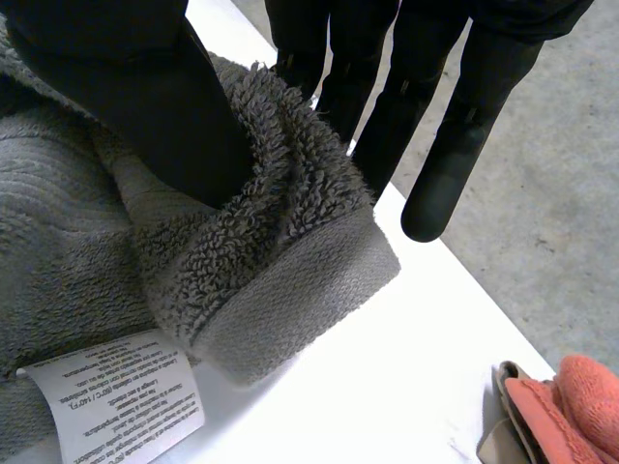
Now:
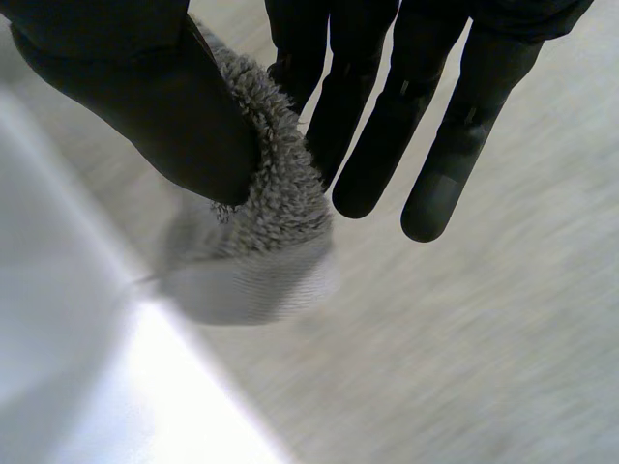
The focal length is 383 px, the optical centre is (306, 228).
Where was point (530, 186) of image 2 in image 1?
out of view
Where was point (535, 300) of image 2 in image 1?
out of view
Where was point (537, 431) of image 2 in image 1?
out of view
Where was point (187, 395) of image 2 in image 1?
[449, 273]
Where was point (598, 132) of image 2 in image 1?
out of view
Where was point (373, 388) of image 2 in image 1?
out of view
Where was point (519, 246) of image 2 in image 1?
out of view
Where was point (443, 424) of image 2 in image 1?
out of view
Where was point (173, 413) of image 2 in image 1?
[446, 283]
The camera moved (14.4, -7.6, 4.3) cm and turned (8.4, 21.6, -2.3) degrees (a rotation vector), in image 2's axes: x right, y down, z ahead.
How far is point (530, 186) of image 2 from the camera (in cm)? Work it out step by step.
Same point in image 1: out of view, so can't triangulate
Depth by eye: about 54.5 cm
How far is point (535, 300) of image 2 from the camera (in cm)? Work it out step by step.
Same point in image 1: out of view, so can't triangulate
Depth by eye: about 54.8 cm
